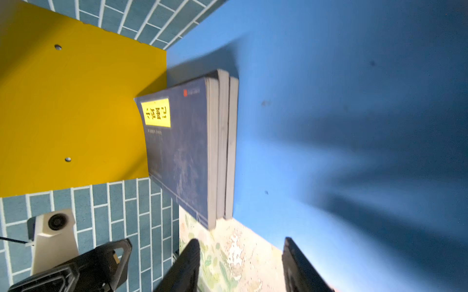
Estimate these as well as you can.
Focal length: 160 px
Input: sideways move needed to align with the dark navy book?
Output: Just about 6.2 centimetres left.
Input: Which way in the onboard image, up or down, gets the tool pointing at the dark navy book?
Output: Looks like up.
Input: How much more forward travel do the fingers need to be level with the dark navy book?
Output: Still 10.8 centimetres.
